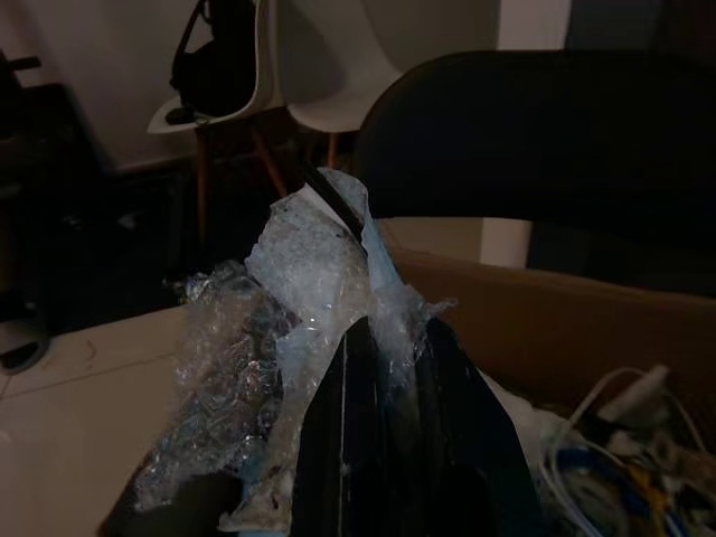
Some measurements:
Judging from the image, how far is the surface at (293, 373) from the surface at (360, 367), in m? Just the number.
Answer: 0.045
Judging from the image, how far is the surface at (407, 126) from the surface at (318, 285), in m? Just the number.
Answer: 0.420
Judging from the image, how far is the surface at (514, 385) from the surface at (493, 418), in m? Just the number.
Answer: 0.432
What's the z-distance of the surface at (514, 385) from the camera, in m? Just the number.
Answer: 0.471
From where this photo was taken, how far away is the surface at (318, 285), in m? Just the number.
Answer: 0.130
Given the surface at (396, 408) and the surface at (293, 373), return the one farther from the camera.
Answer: surface at (293, 373)
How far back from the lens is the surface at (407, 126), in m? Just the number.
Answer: 0.513
